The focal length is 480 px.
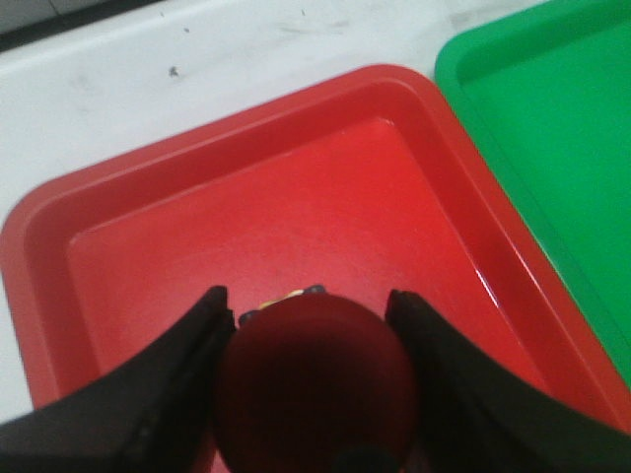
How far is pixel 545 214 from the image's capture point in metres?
0.298

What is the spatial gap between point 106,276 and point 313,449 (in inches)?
8.79

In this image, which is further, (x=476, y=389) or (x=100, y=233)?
(x=100, y=233)

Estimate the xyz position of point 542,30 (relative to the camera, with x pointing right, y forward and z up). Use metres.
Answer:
(0.149, 0.321, 0.121)

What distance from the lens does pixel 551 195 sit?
0.302 meters

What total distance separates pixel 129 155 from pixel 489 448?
0.814 ft

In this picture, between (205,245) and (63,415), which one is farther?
(205,245)

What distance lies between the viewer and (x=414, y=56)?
338mm

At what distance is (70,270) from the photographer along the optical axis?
0.903 feet

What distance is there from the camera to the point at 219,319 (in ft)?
0.350

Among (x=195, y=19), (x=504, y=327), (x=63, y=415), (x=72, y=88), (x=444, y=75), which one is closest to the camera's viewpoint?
(x=63, y=415)

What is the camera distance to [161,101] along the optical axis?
12.56 inches

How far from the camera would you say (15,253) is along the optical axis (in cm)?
25.0

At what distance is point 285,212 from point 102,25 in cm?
19.1

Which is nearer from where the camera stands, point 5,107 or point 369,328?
point 369,328

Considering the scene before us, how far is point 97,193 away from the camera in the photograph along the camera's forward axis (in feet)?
0.884

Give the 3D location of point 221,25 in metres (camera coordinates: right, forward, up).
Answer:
(-0.067, 0.343, 0.134)

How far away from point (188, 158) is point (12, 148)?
0.392 ft

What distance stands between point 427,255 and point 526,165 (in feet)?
0.302

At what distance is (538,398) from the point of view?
0.074 m

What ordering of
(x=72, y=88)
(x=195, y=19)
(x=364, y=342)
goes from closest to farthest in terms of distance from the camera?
(x=364, y=342)
(x=72, y=88)
(x=195, y=19)

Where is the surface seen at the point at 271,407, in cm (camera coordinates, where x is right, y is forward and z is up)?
(-0.8, 8.9, -3.5)

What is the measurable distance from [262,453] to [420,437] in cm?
3.1
